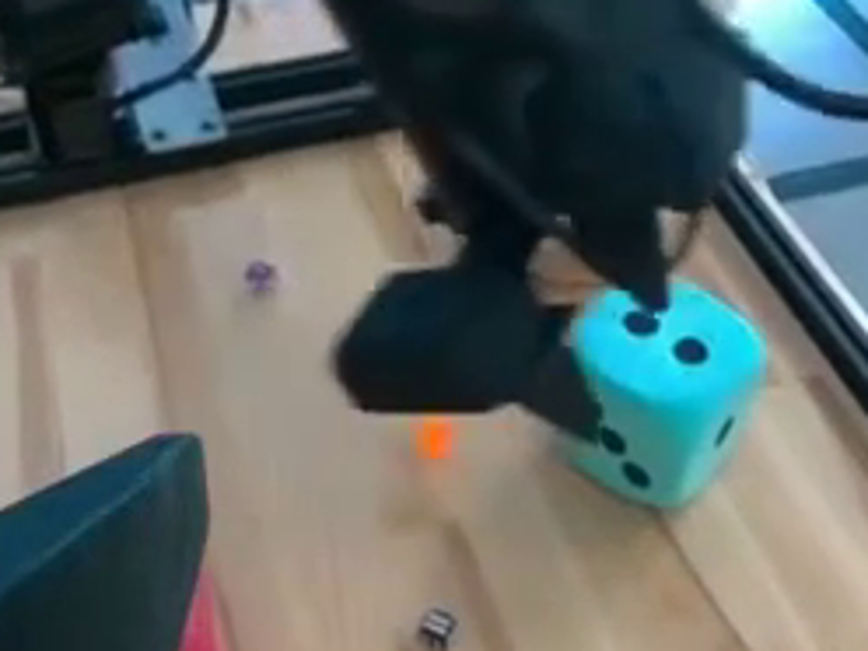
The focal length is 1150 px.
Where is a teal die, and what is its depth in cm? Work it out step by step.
Position in the image: (663, 390)
Edges: (602, 483), (699, 289)
Size in the image = √((699 − 602)² + (483 − 289)²) = 217 px
True size ≈ 10.7 cm
Distance = focal length × true size ÷ size in the image = 1150 × 10.7 ÷ 217 = 56.7 cm
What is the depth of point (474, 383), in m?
0.323
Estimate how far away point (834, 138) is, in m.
2.189
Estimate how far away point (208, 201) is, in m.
0.711
